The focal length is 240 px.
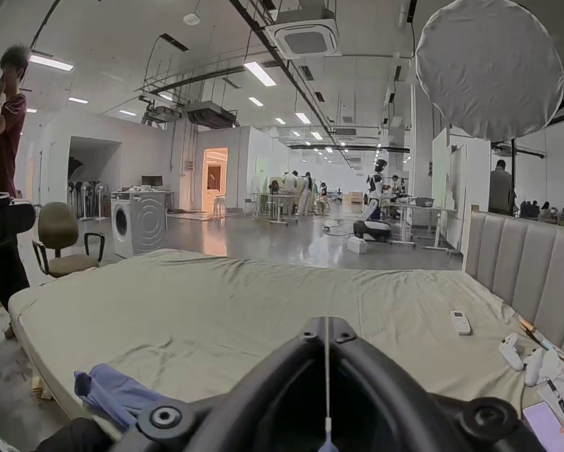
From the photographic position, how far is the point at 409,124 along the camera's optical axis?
20.777ft

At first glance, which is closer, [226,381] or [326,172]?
[226,381]

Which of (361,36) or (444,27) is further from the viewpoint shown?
(361,36)

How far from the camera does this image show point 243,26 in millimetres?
4643

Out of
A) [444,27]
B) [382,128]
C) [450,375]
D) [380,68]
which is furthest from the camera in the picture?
[382,128]

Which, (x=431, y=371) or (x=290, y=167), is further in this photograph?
(x=290, y=167)

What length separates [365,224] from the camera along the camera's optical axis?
13.325ft

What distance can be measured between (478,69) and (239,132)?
772.7cm

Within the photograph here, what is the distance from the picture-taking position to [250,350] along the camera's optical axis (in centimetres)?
56.0

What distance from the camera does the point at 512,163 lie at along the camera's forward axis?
96.0 centimetres

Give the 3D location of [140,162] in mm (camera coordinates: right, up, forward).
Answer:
(-4829, 2035, 6904)

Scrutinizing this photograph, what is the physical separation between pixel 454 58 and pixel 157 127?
29.139ft

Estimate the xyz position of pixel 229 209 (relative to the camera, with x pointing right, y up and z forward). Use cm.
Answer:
(-177.3, 54.6, 786.8)

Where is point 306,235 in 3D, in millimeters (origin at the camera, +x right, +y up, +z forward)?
(489, -188, 4811)

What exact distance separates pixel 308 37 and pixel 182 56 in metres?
5.531

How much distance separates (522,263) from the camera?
20.07 inches

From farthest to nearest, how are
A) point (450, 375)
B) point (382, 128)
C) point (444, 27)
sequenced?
1. point (382, 128)
2. point (444, 27)
3. point (450, 375)

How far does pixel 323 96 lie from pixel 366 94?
160.2 cm

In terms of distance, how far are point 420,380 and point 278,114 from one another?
28.647 feet

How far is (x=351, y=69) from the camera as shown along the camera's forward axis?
629.7 cm

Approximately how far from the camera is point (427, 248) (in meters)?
3.421

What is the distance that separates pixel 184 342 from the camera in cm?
57.6

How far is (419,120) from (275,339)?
6.544m
